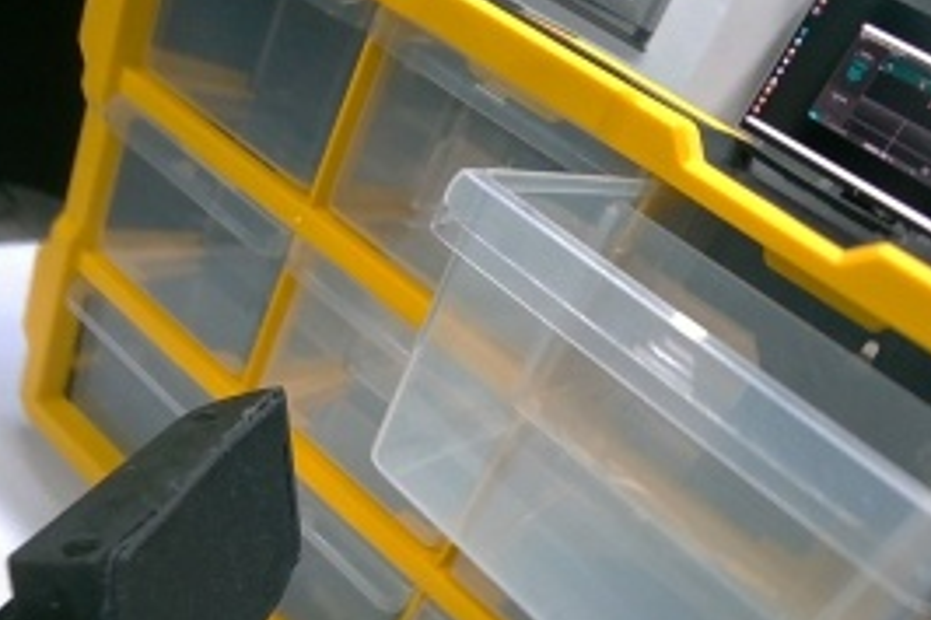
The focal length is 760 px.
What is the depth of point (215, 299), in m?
0.345
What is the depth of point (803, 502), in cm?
12.6
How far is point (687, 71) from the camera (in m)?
1.488
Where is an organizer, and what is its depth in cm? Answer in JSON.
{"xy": [684, 520], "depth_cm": 15.1}
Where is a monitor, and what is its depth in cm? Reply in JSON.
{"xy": [894, 103], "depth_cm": 153.9}
